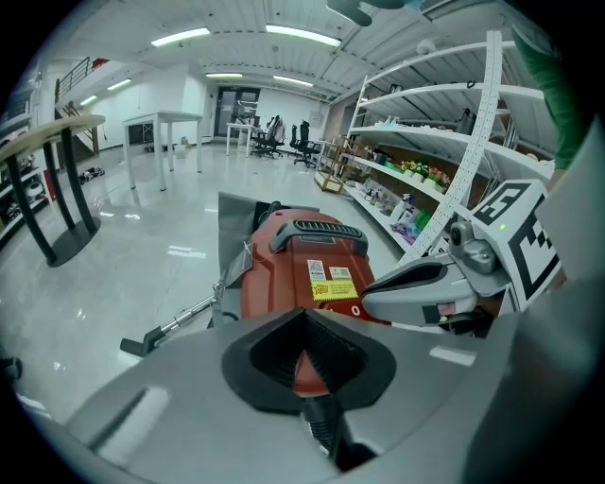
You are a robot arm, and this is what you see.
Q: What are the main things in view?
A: Red vacuum, shelving, tables, office chairs, ceiling lights, gripper
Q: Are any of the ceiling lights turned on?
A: Yes, several of the ceiling lights are on.
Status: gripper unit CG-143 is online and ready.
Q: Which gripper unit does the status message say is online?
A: CG-143
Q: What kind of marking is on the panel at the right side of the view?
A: A blocky black-and-white square marker
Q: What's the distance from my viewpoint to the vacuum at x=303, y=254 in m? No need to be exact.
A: Around 0.2 meters.
